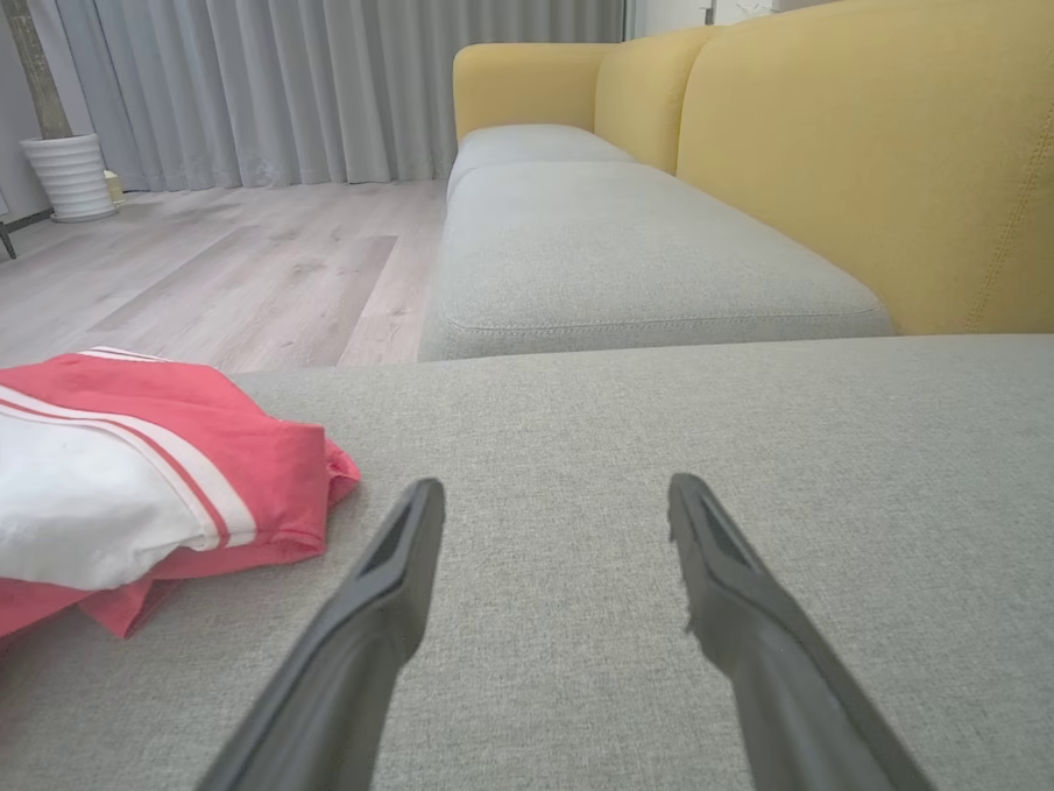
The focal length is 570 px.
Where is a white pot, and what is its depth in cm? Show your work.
Pixel: (63, 159)
Edges: (42, 184), (104, 168)
Apparent span = sqrt((104 - 42)**2 + (184 - 168)**2) = 64 px
True span ~ 28.6 cm
Depth = focal length * true span / apparent span = 570 * 28.6 / 64 = 254.7 cm
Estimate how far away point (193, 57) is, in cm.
310.1
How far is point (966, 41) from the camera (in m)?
0.604
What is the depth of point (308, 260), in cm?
204.0
